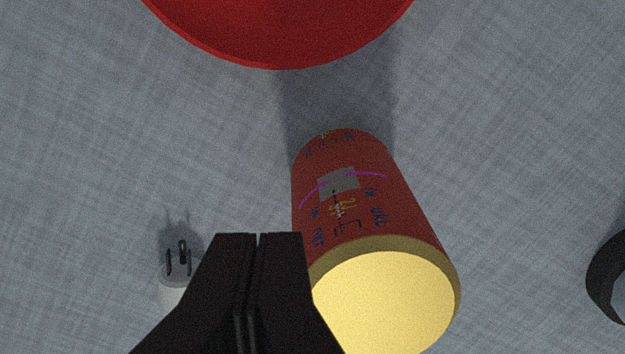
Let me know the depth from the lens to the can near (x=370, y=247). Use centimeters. 15.0 cm
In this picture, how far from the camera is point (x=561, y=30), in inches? 9.4 in
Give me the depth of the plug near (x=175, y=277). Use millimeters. 269 mm
